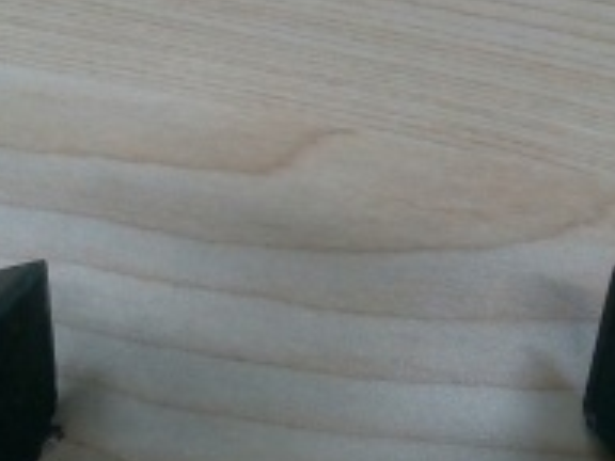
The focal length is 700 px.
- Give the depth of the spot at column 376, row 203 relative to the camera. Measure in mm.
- The camera is 124 mm from the spot at column 376, row 203.
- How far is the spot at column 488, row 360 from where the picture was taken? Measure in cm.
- That's 11.1 cm.
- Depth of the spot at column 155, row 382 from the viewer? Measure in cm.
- 10.5 cm or so.
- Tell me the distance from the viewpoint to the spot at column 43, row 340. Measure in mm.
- Around 84 mm.
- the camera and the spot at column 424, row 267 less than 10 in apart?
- yep
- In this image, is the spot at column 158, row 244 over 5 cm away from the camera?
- yep
